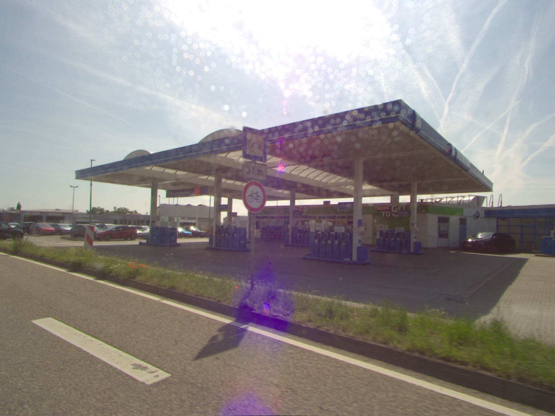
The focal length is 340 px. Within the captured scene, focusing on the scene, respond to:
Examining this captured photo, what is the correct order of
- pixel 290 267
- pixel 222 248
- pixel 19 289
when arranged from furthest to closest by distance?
pixel 222 248 > pixel 290 267 > pixel 19 289

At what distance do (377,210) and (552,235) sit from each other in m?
13.8

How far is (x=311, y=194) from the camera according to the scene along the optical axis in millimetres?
33940

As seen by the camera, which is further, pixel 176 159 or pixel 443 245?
pixel 443 245

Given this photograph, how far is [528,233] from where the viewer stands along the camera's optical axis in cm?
2978

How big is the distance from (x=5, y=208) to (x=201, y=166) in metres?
80.1

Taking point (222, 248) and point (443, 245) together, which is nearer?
point (222, 248)

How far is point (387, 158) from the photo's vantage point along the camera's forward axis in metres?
16.8

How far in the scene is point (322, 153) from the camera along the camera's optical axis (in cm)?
1619

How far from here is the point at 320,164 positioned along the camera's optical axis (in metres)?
18.6

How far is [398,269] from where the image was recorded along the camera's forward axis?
593 inches

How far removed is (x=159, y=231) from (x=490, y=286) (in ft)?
76.5

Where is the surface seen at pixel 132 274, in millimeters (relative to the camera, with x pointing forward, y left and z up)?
(7836, 3382, -1495)

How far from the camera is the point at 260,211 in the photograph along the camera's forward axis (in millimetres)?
6515

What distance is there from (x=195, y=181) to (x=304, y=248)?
10420mm

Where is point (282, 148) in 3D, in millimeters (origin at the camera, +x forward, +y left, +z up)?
(15668, -210, 2600)

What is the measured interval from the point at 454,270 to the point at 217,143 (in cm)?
1228

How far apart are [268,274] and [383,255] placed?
12.6 metres

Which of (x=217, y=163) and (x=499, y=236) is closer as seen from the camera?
(x=217, y=163)

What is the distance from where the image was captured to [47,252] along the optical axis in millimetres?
12232

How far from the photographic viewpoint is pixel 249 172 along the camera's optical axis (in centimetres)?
2181

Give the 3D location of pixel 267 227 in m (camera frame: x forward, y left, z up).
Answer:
(40.07, 1.18, -2.18)

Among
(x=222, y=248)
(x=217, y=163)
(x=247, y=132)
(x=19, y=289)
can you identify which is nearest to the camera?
(x=247, y=132)
